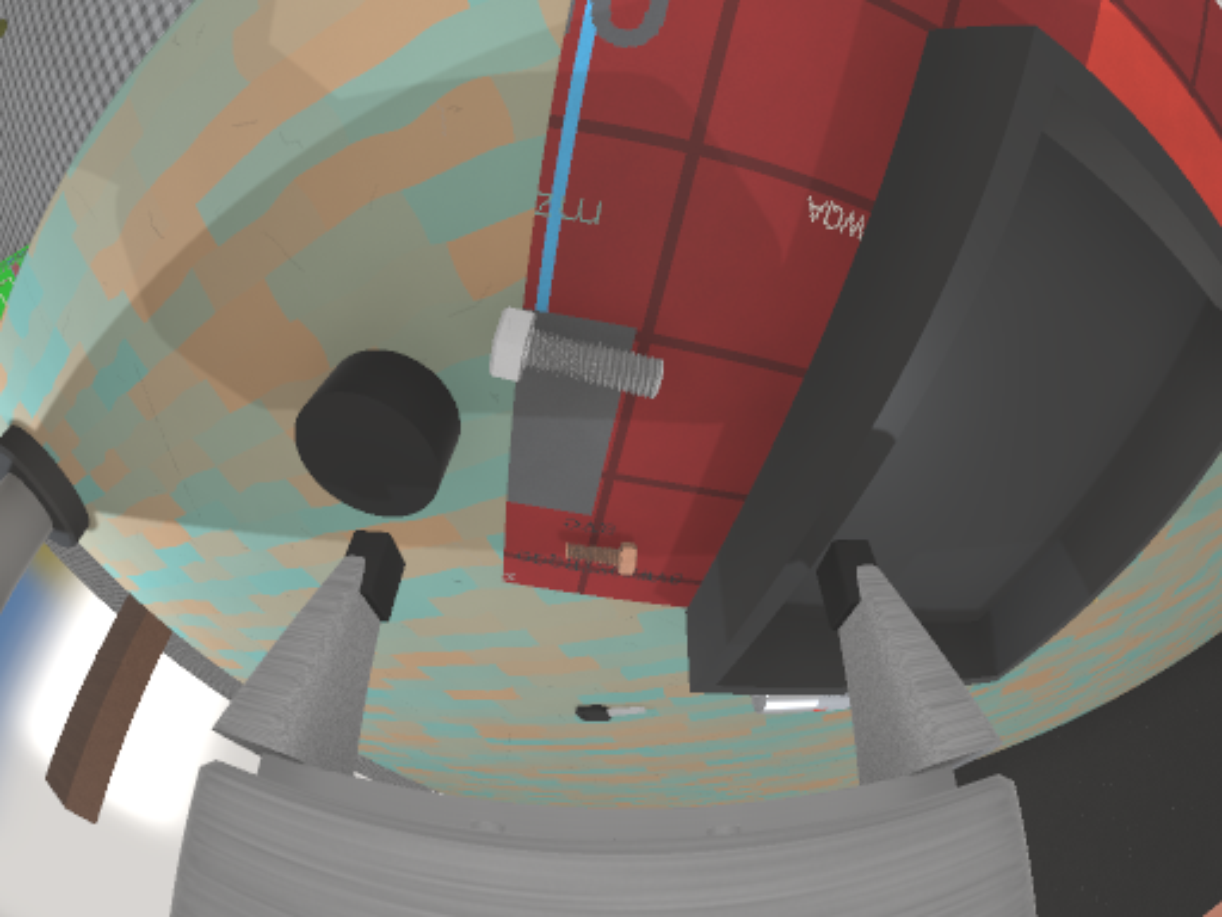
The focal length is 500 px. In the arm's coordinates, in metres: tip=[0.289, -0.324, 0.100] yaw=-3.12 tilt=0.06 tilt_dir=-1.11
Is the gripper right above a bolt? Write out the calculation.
Bolt: at (607, 555)
Going straight down, the gripper lands at: (615, 460)
Error right in the image ≈ -0.002 m
Error up in the image ≈ -0.036 m
Image right, in the arm's axes = (cos(yaw), sin(yaw)) = (cos(-3.12), sin(-3.12)) = (-1.000, -0.022)
Image up, in the arm's axes = (-sin(yaw), cos(yaw)) = (0.022, -1.000)
Move = error right × image right + error up × image up = -0.002 × (-1.000, -0.022) + (-0.036) × (0.022, -1.000) = (0.001, 0.036) m
Target = tip + move = (0.289, -0.324) + (0.001, 0.036) = (0.290, -0.288) m
Distance to move = √(0.001² + 0.036²) = 0.036 m
Lined up (within 0.02 m)? 0.036 ≥ 0.02, so no
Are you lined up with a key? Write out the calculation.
Key: at (605, 712)
Going straight down, the gripper lands at: (615, 460)
Error right in the image ≈ -0.003 m
Error up in the image ≈ -0.191 m
Image right, in the arm's axes = (cos(yaw), sin(yaw)) = (cos(-3.12), sin(-3.12)) = (-1.000, -0.022)
Image up, in the arm's axes = (-sin(yaw), cos(yaw)) = (0.022, -1.000)
Move = error right × image right + error up × image up = -0.003 × (-1.000, -0.022) + (-0.191) × (0.022, -1.000) = (-0.001, 0.191) m
Target = tip + move = (0.289, -0.324) + (-0.001, 0.191) = (0.288, -0.133) m
Distance to move = √((-0.001)² + 0.191²) = 0.191 m
Lined up (within 0.02 m)? 0.191 ≥ 0.02, so no
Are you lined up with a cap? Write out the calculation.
Cap: at (380, 433)
Going straight down, the gripper lands at: (615, 460)
Error right in the image ≈ -0.056 m
Error up in the image ≈ 0.024 m
Image right, in the arm's axes = (cos(yaw), sin(yaw)) = (cos(-3.12), sin(-3.12)) = (-1.000, -0.022)
Image up, in the arm's axes = (-sin(yaw), cos(yaw)) = (0.022, -1.000)
Move = error right × image right + error up × image up = -0.056 × (-1.000, -0.022) + 0.024 × (0.022, -1.000) = (0.057, -0.023) m
Target = tip + move = (0.289, -0.324) + (0.057, -0.023) = (0.346, -0.347) m
Distance to move = √(0.057² + (-0.023)²) = 0.061 m
Lined up (within 0.02 m)? 0.061 ≥ 0.02, so no
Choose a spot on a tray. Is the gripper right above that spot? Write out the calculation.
Tray: at (1015, 395)
Going straight down, the gripper lands at: (615, 460)
Error right in the image ≈ 0.120 m
Error up in the image ≈ 0.033 m
Image right, in the arm's axes = (cos(yaw), sin(yaw)) = (cos(-3.12), sin(-3.12)) = (-1.000, -0.022)
Image up, in the arm's axes = (-sin(yaw), cos(yaw)) = (0.022, -1.000)
Move = error right × image right + error up × image up = 0.120 × (-1.000, -0.022) + 0.033 × (0.022, -1.000) = (-0.119, -0.036) m
Target = tip + move = (0.289, -0.324) + (-0.119, -0.036) = (0.170, -0.360) m
Distance to move = √((-0.119)² + (-0.036)²) = 0.124 m
Lined up (within 0.02 m)? 0.124 ≥ 0.02, so no
